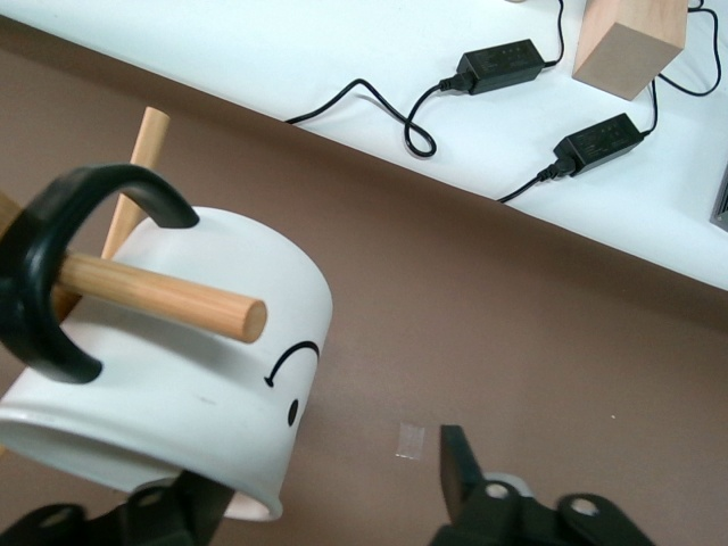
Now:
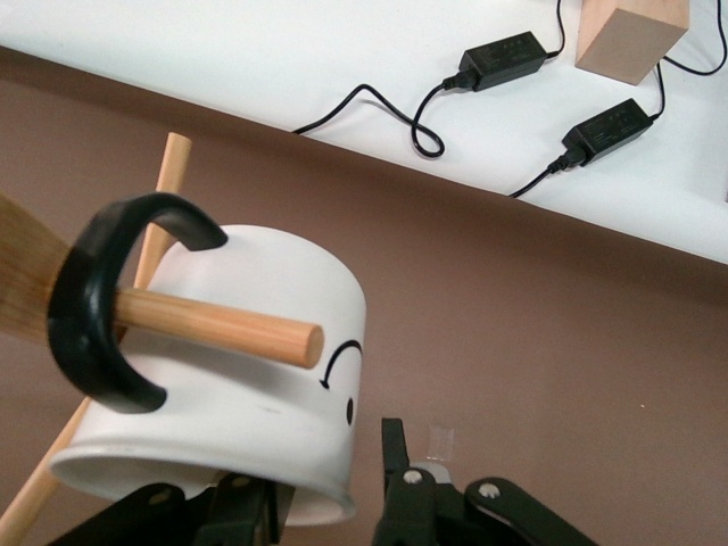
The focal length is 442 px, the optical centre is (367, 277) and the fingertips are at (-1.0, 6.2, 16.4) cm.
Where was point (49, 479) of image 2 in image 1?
out of view
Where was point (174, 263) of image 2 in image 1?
[142, 238]
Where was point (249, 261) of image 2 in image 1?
[217, 243]
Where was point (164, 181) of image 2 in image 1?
[138, 155]
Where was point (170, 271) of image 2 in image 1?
[136, 245]
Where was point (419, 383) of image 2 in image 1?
[393, 380]
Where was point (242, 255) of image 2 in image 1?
[211, 237]
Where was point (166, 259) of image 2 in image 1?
[135, 234]
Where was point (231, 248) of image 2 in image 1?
[201, 229]
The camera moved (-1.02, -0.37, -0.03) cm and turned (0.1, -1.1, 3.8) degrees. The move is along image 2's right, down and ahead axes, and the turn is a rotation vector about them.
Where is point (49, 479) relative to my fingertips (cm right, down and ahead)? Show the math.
Match in image 1: out of view, so can't triangulate
Depth ≈ 15.8 cm
Right of the camera ≈ -11.5 cm
Down from the camera ≈ 7.3 cm
Offset = (right, down, depth) - fingertips = (-11.5, 7.3, 15.8) - (-1.0, 6.2, 16.4) = (-10.5, 1.1, -0.6) cm
Between the fingers? no
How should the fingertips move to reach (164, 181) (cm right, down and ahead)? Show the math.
Match in image 1: (138, 155)
Lens distortion: small
Without the rotation = (138, 155) rotated by (-0.1, 1.1, -3.8) degrees = (141, 172)
Parallax in x = 141 - 164 = -23 px
Pixels from centre = 141 - 367 = -226 px
Depth = (focal length · move right - pixels from centre · move ahead) / parallax = (442 · (-1.02) - (-226) · (-0.03)) / (-23) = (-450.84 - 6.78) / (-23) = -457.62 / (-23) = 19.9 cm
Right of the camera = (x - centre x) · depth / focal length = (164 - 367) · 19.9 / 442 = -9.1 cm
Down from the camera = (y - centre y) · depth / focal length = (181 - 277) · 19.9 / 442 = -4.3 cm
Offset = (right, down, depth) - fingertips = (-9.1, -4.3, 19.9) - (-1.0, 6.2, 16.4) = (-8.1, -10.5, 3.5) cm
Between the fingers? no
